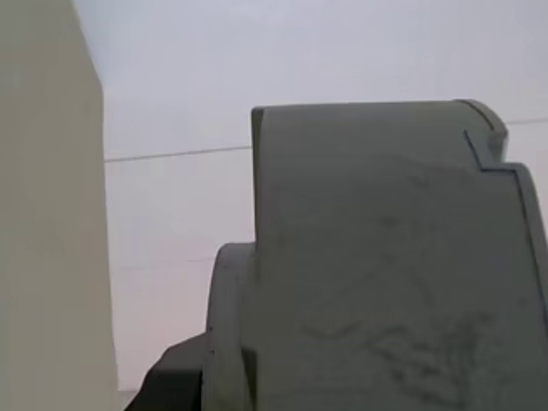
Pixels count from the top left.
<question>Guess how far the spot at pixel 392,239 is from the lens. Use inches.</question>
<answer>2.8 inches, roughly.</answer>
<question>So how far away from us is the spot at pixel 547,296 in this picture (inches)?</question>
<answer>Approximately 2.7 inches.</answer>
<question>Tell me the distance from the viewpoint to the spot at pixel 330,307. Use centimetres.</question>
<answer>6.5 centimetres from the camera.</answer>
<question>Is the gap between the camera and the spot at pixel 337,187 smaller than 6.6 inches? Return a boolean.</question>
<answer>True</answer>
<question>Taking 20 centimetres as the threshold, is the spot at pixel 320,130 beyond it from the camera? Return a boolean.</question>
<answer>False</answer>
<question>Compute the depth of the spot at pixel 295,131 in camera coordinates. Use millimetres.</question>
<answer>Maybe 82 millimetres.</answer>
